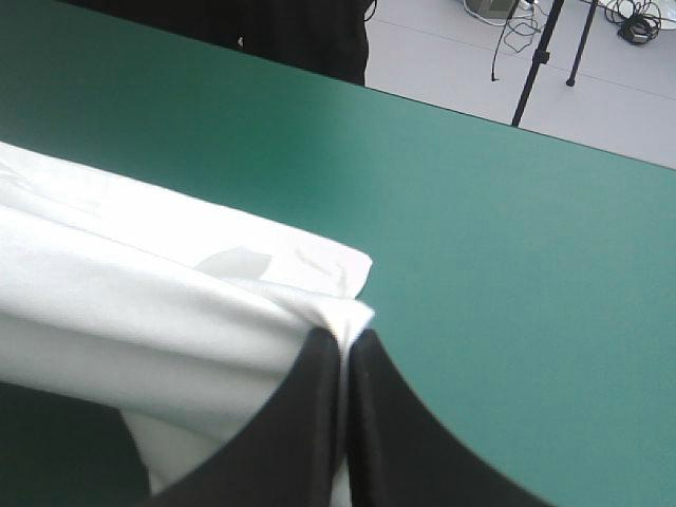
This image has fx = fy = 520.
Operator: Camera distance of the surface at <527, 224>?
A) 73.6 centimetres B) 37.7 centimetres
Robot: B
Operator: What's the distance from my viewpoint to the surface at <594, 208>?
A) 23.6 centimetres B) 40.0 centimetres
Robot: B
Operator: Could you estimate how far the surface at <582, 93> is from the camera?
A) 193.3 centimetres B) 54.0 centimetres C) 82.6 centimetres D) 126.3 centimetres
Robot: A
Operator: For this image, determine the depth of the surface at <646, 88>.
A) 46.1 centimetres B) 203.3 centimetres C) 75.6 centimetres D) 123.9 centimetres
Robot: B
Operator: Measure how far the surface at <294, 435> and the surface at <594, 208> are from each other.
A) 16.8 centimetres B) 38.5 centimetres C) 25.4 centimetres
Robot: B
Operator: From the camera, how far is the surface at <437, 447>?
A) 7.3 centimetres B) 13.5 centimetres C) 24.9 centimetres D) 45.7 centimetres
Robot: A
